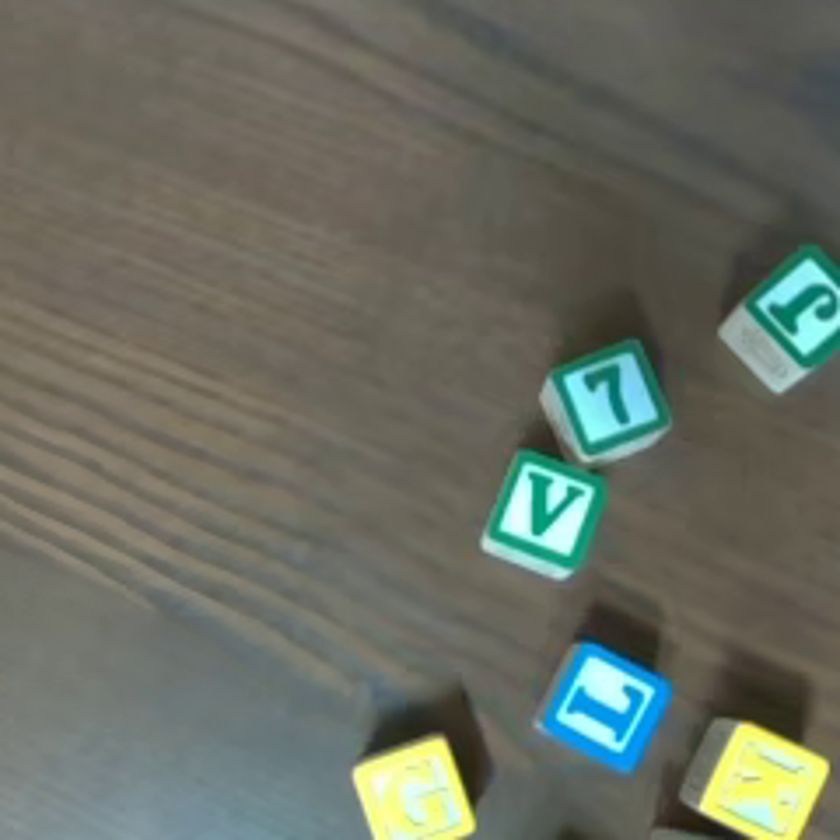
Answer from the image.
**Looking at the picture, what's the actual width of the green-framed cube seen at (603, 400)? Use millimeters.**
34 mm

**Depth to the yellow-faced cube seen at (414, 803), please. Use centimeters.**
34.2 cm

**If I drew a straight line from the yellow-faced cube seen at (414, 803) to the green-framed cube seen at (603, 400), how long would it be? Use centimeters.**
13.5 cm

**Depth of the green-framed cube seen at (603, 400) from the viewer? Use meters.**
0.350 m

